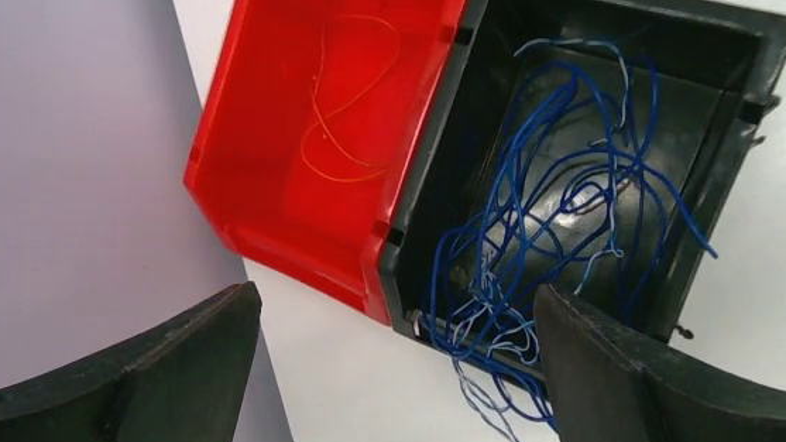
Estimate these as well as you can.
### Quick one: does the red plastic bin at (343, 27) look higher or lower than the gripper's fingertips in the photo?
higher

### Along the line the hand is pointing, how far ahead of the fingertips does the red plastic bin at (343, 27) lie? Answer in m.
0.231 m

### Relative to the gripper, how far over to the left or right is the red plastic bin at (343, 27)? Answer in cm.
left: 3.9 cm

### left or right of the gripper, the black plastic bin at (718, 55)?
right

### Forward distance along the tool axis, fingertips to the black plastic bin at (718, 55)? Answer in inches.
4.4 in

